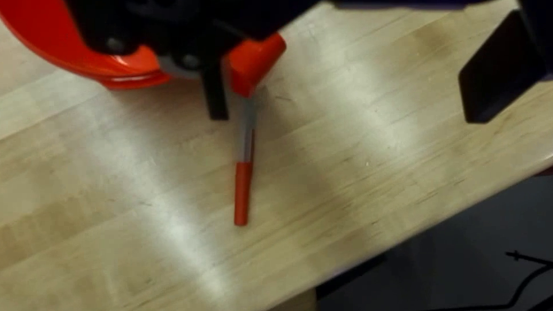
The camera sees point (242, 212) at a depth of 271 mm.
Point (298, 166) has a depth from the camera of 281 mm.
Measured point to point, the pen @ (243, 191) and point (222, 138) are 38 mm apart.
The camera's distance to the pen @ (243, 191) comes out to 271 mm.
From the lens, point (331, 176) is about 282 mm away.
